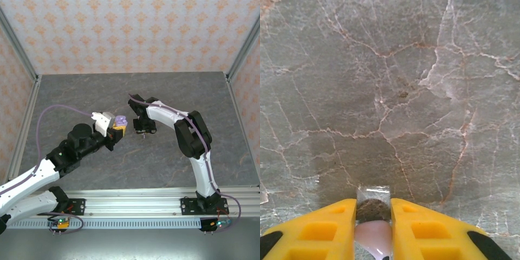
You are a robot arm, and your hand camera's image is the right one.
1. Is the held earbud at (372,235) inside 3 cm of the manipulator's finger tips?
Yes
